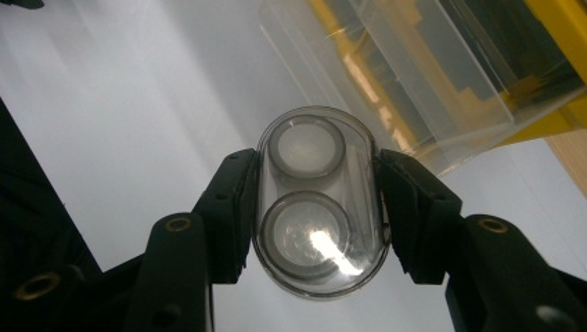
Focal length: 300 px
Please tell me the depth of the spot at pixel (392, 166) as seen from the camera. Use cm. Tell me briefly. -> 8.6 cm from the camera.
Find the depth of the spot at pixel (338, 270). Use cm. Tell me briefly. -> Close to 7.1 cm.
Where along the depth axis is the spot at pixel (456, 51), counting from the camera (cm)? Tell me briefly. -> 20.0 cm from the camera.
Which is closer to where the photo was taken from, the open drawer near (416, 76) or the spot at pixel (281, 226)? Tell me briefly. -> The spot at pixel (281, 226), I think.
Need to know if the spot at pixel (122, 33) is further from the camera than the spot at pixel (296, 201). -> Yes.
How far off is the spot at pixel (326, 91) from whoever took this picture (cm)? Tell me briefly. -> About 34.2 cm.
